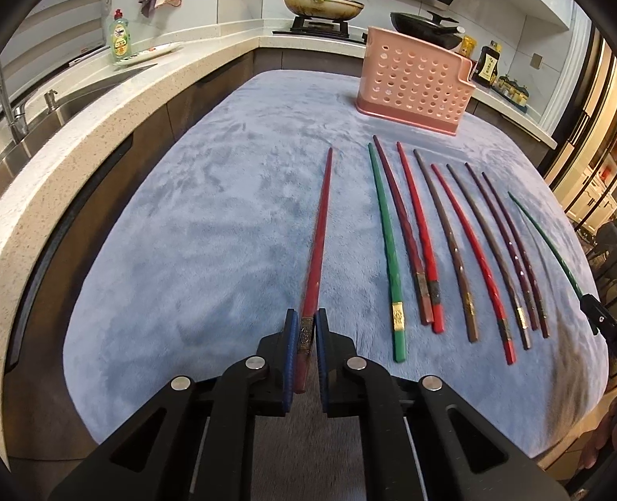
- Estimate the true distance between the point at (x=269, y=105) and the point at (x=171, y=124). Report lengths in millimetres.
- 167 millimetres or so.
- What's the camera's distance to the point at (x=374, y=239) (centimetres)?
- The depth is 18.7 centimetres.
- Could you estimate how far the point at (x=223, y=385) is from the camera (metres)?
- The camera is 0.061 metres from the point at (x=223, y=385).
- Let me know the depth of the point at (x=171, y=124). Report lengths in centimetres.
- Approximately 31.8 centimetres.
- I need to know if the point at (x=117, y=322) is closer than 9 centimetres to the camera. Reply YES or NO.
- NO
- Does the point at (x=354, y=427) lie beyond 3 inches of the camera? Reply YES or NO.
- YES
